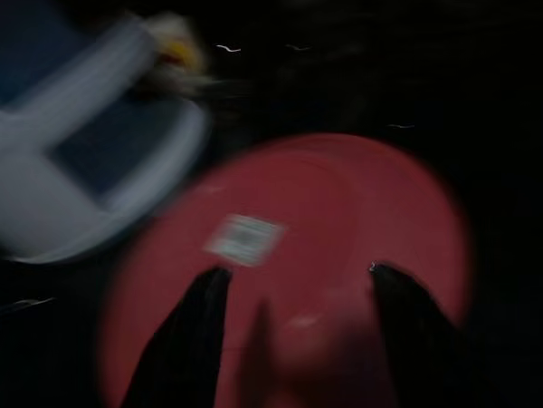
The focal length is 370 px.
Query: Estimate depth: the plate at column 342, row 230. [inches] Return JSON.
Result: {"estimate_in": 7}
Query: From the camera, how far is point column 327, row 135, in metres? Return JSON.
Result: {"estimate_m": 0.27}
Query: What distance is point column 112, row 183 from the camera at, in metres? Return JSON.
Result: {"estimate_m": 0.32}
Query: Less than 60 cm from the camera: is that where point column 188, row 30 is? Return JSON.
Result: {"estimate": true}
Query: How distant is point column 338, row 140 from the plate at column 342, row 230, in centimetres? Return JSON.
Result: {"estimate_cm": 9}
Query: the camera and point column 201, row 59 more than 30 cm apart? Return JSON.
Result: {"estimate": true}
